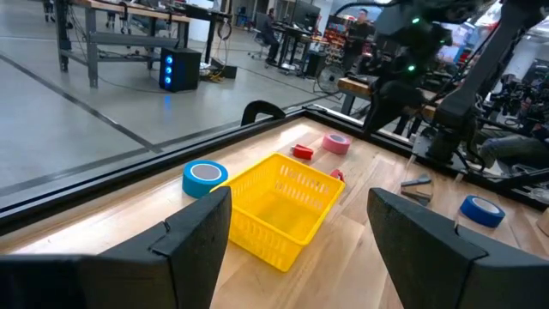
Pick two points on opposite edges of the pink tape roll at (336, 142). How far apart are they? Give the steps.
Physical size ≈ 5.9 cm
Edges: (323, 138), (348, 148)
Size in pixels = sqrt((348 - 323)^2 + (148 - 138)^2) = 27 px
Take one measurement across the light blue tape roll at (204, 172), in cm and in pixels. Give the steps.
Physical size ≈ 6.0 cm
Edges: (183, 188), (218, 163)
Size in pixels = sqrt((218 - 183)^2 + (188 - 163)^2) = 43 px
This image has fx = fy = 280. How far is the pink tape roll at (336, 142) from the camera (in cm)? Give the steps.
Depth = focal length * physical size / size in pixels = 280 * 5.9 / 27 = 61.2 cm
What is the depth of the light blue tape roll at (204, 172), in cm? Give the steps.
Depth = focal length * physical size / size in pixels = 280 * 6.0 / 43 = 39.1 cm
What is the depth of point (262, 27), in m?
4.255
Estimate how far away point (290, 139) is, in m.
0.644
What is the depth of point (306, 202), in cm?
39.3
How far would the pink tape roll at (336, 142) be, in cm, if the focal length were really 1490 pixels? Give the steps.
Depth = focal length * physical size / size in pixels = 1490 * 5.9 / 27 = 325.6 cm
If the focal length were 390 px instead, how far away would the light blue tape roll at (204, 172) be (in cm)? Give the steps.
Depth = focal length * physical size / size in pixels = 390 * 6.0 / 43 = 54.4 cm
